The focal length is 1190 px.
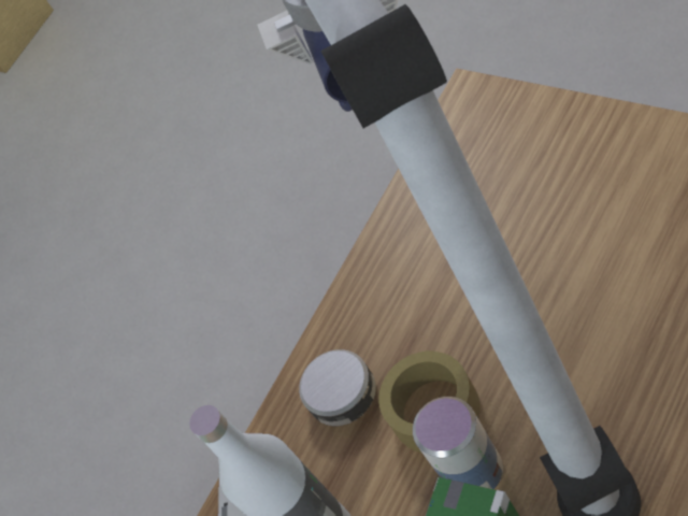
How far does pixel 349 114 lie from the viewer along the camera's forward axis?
257.8 centimetres

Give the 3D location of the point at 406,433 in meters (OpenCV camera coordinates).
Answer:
(0.068, 0.190, 1.282)

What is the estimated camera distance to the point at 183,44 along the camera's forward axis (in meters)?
2.896

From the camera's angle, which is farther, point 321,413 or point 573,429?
point 321,413

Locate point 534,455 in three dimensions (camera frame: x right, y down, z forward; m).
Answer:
(0.204, 0.211, 1.270)

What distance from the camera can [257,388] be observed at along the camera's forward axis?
2275mm

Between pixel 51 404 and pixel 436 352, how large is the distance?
4.344 ft

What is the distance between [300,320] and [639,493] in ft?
3.945

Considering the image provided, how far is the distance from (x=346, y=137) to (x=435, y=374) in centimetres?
126.6

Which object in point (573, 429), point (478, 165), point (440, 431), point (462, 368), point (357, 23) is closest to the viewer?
point (357, 23)

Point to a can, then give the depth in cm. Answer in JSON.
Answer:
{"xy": [338, 387], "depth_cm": 135.9}

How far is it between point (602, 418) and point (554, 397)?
0.254 meters

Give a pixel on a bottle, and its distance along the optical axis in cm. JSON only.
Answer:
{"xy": [261, 471], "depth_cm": 112.3}

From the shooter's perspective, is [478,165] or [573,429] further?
[478,165]

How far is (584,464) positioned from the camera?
1100 mm

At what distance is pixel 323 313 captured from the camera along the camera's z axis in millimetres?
1467

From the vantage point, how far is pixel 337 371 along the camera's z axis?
137.1cm

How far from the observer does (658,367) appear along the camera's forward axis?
1275mm

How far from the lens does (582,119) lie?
1.489 m
